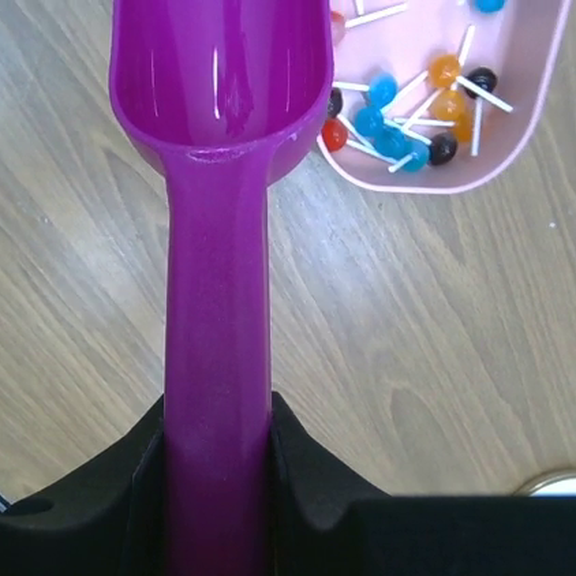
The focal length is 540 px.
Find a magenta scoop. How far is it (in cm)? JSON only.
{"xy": [220, 82], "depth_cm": 17.8}
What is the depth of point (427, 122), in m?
0.259
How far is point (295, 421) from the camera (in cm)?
11.8
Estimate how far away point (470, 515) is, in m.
0.034
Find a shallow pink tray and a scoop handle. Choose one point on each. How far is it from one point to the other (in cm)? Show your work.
Shallow pink tray: at (517, 40), depth ≈ 24.0 cm
Scoop handle: at (217, 358), depth ≈ 11.4 cm
Offset in the image plane ≈ 18.9 cm
Depth offset = 24.0 − 11.4 = 12.6 cm
Distance = √(offset in the image plane² + depth offset²) = √(18.9² + 12.6²) = 22.7 cm
